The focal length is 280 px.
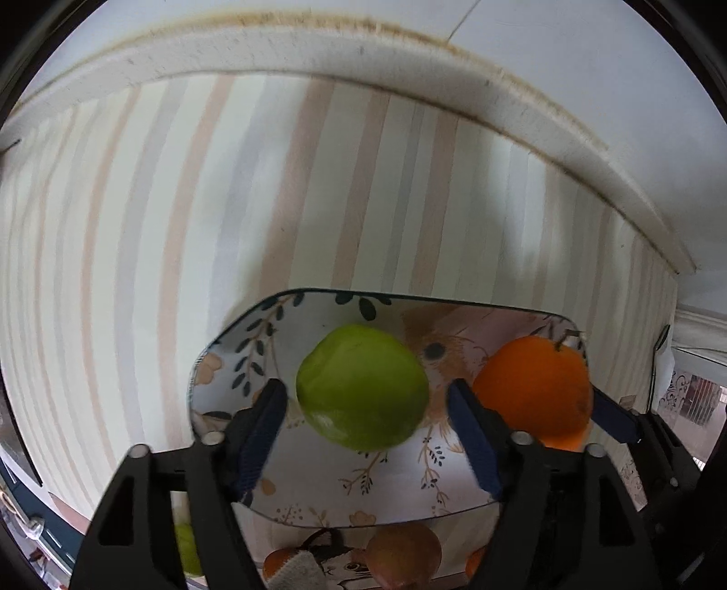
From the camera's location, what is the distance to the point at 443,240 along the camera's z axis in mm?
155

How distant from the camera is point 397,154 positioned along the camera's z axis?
0.142m

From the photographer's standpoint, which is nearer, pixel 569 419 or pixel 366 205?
pixel 569 419

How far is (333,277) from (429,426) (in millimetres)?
110

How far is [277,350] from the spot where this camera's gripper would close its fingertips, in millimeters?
46

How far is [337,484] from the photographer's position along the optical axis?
157 mm

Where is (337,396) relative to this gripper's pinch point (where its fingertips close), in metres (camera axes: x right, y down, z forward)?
(-0.011, 0.001, -0.023)

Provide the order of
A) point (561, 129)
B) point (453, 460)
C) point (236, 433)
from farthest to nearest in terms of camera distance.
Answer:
point (453, 460) → point (561, 129) → point (236, 433)

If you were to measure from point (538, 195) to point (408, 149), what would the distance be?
0.104 m

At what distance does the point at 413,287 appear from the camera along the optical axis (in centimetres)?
15.6

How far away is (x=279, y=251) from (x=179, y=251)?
0.196 feet

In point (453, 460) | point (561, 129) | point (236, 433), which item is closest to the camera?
point (236, 433)

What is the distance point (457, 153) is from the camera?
0.483 ft

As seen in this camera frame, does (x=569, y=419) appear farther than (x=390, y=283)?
No

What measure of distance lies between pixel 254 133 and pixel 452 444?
233mm

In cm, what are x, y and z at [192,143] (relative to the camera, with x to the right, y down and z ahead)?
(-10.0, -9.6, 11.8)

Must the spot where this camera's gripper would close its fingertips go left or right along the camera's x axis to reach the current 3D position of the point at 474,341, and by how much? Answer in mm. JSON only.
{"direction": "right", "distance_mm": 65}

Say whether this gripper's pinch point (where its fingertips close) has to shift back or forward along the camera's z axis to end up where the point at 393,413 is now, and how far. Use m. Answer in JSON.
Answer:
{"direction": "back", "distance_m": 0.021}

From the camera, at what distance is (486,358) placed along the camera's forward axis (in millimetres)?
163

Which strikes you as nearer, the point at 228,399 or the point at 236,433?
the point at 236,433

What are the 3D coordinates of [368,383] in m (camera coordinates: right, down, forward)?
(0.001, 0.030, 0.108)

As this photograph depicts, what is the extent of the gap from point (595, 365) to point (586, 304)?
7.3 cm

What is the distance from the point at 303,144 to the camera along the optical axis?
131 mm

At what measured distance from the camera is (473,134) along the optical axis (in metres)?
0.146

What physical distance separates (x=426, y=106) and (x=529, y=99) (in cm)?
6.6

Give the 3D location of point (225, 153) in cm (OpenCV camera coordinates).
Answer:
(-7.8, -8.6, 12.4)

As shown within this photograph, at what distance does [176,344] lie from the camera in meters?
0.135
